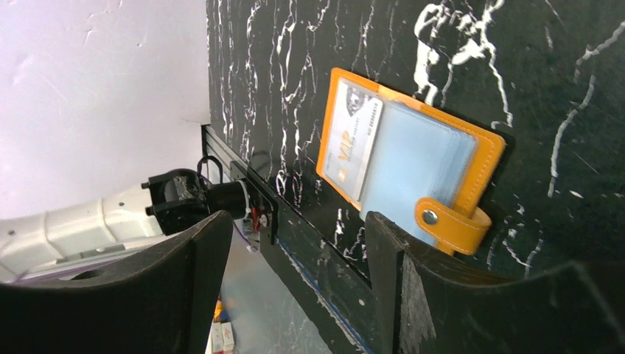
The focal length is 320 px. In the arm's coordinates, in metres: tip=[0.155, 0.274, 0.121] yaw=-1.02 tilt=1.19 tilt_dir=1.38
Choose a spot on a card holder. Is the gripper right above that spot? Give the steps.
Card holder: at (428, 160)
Spot straight below the gripper: (420, 196)
Offset right in the image ~ -0.004 m
Offset up in the image ~ 0.020 m
Image right, in the arm's axes = (cos(yaw), sin(yaw)) = (cos(-1.02), sin(-1.02)) = (0.523, -0.852)
Image up, in the arm's axes = (-sin(yaw), cos(yaw)) = (0.852, 0.523)
Move = offset right * image right + offset up * image up = -0.004 * (0.523, -0.852) + 0.020 * (0.852, 0.523) = (0.015, 0.014) m
Goal = tip + move = (0.155, 0.274) + (0.015, 0.014) = (0.170, 0.288) m
Length of the move = sqrt(0.015**2 + 0.014**2) = 0.021 m
Lined up (within 0.02 m)? 0.021 >= 0.02, so no
